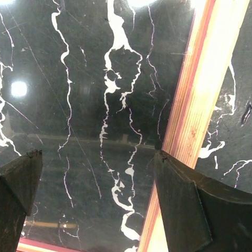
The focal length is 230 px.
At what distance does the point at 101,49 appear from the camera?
0.14 m

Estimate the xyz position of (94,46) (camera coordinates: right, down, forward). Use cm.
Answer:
(-2.0, -5.0, 14.3)

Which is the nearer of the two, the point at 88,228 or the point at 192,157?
the point at 192,157

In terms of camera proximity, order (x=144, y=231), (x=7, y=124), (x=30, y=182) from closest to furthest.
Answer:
(x=30, y=182)
(x=7, y=124)
(x=144, y=231)

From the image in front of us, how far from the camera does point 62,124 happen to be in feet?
0.55

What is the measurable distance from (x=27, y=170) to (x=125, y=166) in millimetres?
80

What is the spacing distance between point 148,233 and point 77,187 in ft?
0.23

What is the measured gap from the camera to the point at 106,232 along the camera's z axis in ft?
0.69

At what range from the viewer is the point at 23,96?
0.530ft

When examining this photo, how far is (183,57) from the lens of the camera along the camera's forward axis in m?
0.14

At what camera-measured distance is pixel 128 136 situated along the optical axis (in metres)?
0.17

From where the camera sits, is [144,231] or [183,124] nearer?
[183,124]

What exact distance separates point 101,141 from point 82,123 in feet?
0.06

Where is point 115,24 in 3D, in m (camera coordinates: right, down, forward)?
(-0.006, -0.061, 0.137)

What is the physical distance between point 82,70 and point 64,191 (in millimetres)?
108

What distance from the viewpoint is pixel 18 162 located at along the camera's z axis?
11.3cm

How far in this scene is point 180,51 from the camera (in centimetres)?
14.0
